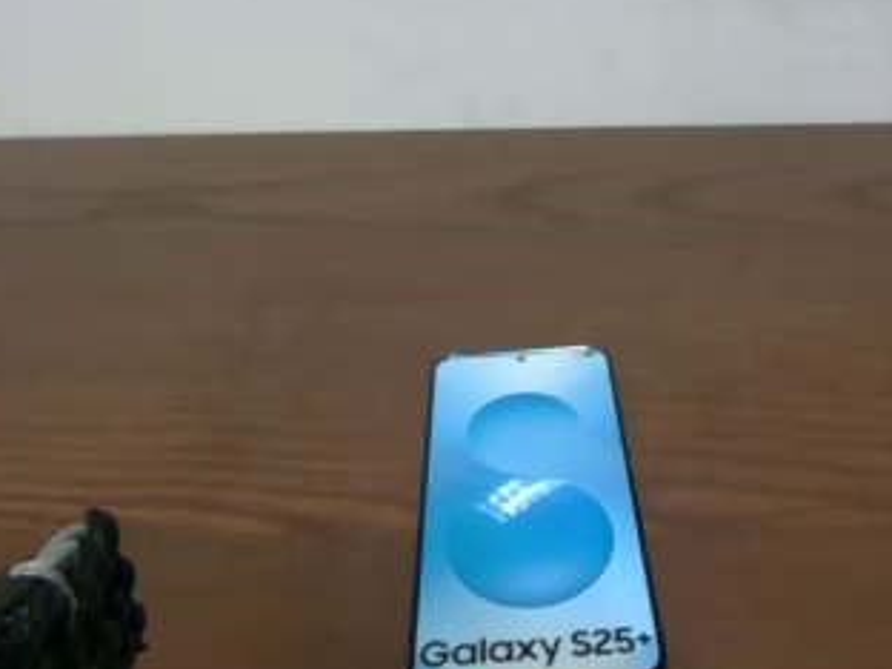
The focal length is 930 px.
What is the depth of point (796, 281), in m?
0.451
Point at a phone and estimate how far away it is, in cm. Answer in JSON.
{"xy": [536, 607], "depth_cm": 28.4}
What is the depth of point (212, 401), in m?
0.385
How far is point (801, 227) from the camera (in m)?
0.495
